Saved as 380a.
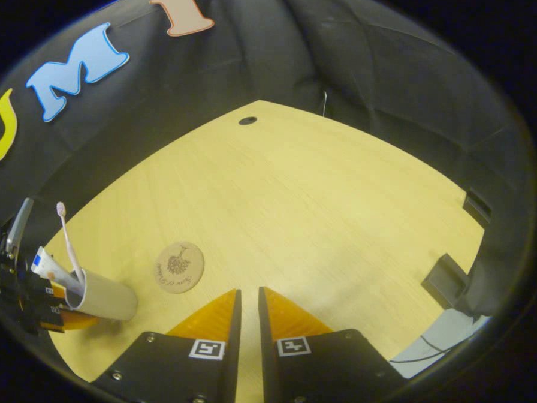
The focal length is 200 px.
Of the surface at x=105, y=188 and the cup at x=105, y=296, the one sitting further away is the surface at x=105, y=188.
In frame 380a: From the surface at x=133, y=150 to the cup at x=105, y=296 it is 52.2 centimetres.
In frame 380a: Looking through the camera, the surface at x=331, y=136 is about 39.1 centimetres away.
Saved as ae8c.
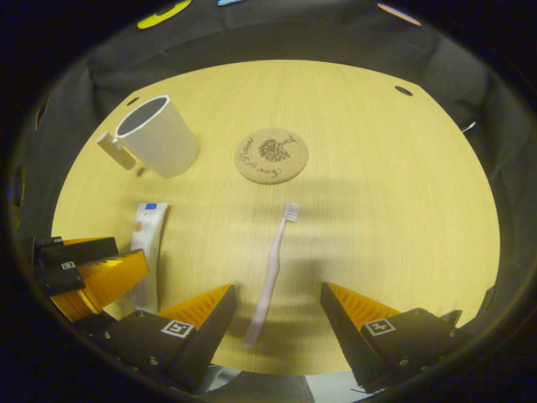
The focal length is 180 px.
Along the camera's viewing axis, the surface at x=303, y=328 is 14.1 centimetres out.
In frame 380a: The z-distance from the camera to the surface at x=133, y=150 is 49.6 centimetres.
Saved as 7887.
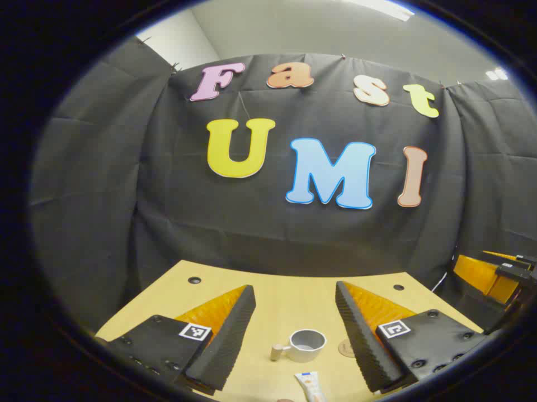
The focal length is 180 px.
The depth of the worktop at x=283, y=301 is 52.9 centimetres.
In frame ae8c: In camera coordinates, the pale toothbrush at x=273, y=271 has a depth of 16.7 centimetres.
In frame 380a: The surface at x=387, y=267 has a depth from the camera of 19.1 centimetres.
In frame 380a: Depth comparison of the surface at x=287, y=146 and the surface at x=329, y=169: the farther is the surface at x=287, y=146.
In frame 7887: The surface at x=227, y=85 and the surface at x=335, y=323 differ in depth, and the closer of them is the surface at x=335, y=323.
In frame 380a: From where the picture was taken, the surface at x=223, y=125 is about 54.1 centimetres away.
